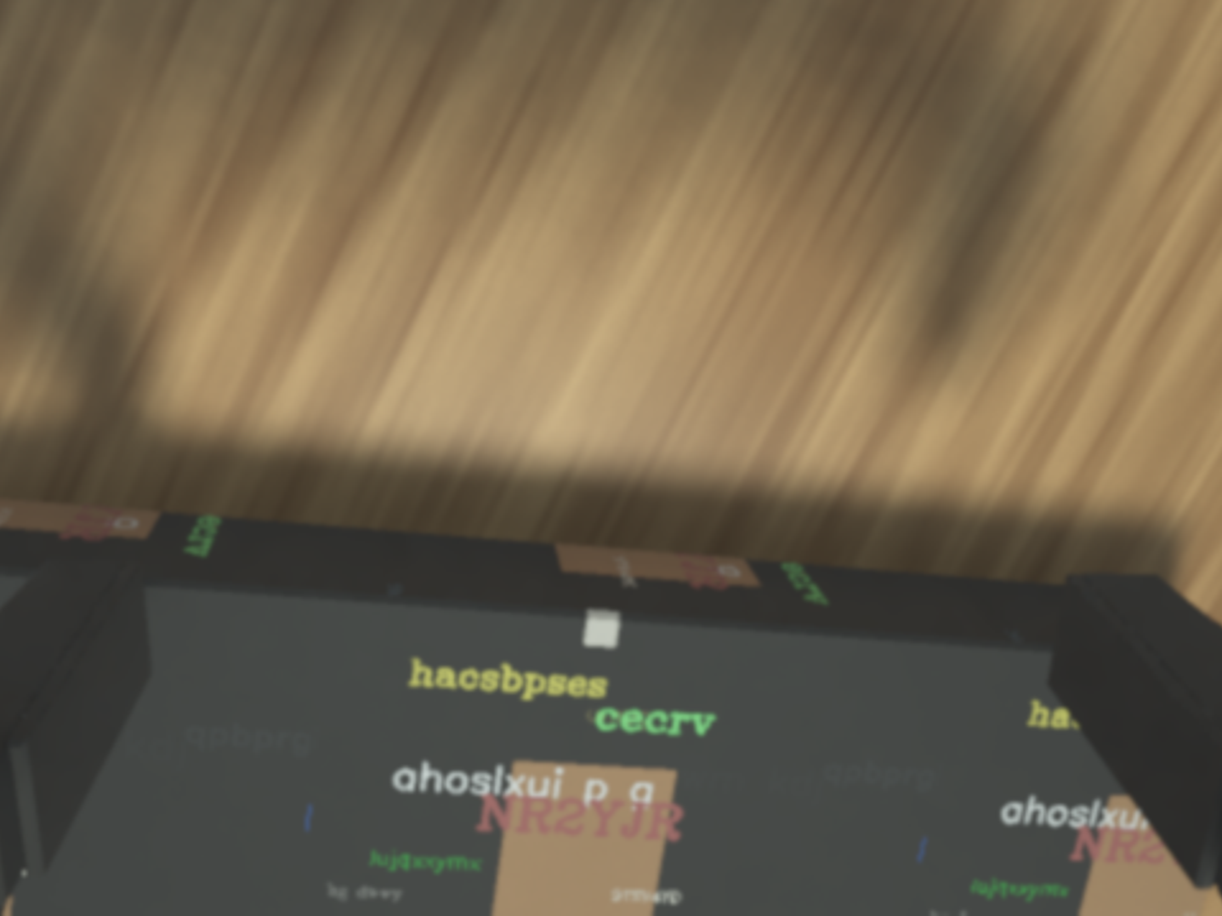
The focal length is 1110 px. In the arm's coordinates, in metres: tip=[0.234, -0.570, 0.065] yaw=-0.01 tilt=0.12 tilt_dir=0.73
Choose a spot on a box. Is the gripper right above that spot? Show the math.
Box: at (549, 728)
Spot straight below the gripper: (565, 500)
Error right in the picture ≈ -0.004 m
Error up in the picture ≈ -0.024 m
Picture right, in the arm's axes = (cos(yaw), sin(yaw)) = (cos(-0.01), sin(-0.01)) = (1.000, -0.010)
Picture up, in the arm's axes = (-sin(yaw), cos(yaw)) = (0.010, 1.000)
Move = error right · picture right + error up · picture up = -0.004 · (1.000, -0.010) + (-0.024) · (0.010, 1.000) = (-0.004, -0.024) m
New position = tip + move = (0.234, -0.570) + (-0.004, -0.024) = (0.230, -0.594) m
Length of the move = √((-0.004)² + (-0.024)²) = 0.024 m
Lined up (within 0.02 m)? 0.024 ≥ 0.02, so no
